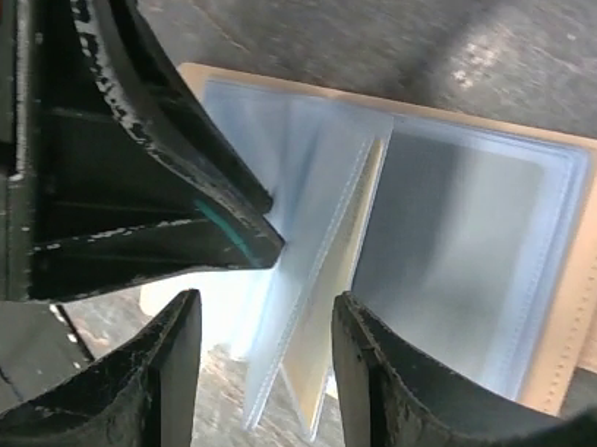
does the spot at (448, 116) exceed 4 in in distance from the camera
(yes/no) yes
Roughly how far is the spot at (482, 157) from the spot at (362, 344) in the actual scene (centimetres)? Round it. 9
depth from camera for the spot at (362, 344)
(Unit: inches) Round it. 4
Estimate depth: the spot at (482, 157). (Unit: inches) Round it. 7
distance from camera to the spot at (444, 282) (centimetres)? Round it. 18
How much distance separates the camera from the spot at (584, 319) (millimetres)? 161
